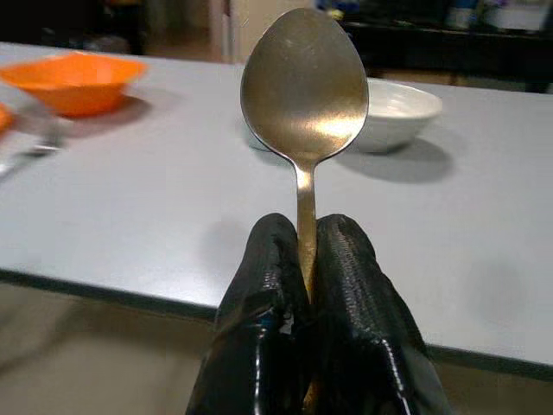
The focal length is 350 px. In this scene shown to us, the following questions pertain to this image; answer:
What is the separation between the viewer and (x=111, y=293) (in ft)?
0.782

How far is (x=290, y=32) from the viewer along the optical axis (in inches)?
4.85

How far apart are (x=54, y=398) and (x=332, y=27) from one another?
1023 mm

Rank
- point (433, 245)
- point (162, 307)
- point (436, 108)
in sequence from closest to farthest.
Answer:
point (162, 307)
point (433, 245)
point (436, 108)

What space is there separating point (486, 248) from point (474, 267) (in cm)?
3.1

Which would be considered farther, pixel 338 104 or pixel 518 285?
pixel 518 285

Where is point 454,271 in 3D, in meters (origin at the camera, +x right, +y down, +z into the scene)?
(0.135, 0.050, 0.267)

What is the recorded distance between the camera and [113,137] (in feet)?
1.455

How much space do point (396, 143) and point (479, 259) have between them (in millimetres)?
180

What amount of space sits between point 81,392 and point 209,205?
2.579 feet

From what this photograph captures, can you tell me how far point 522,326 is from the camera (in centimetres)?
22.9

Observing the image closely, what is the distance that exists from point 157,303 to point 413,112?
38.6 cm

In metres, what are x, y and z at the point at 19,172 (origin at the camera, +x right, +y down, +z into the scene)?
(-0.263, -0.035, 0.360)

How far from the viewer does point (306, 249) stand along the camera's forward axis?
9.2 centimetres

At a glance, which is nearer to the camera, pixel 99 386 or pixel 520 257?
pixel 520 257

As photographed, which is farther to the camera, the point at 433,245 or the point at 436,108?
the point at 436,108

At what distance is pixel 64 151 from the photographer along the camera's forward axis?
402 mm

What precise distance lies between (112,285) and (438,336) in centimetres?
21.4

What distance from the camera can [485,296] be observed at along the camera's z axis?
0.813ft

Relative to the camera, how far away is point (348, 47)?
0.124 meters

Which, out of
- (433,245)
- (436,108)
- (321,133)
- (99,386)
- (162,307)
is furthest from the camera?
(99,386)

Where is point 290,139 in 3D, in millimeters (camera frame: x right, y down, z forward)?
(5, -23, 120)

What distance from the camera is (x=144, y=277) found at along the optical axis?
24.9 cm
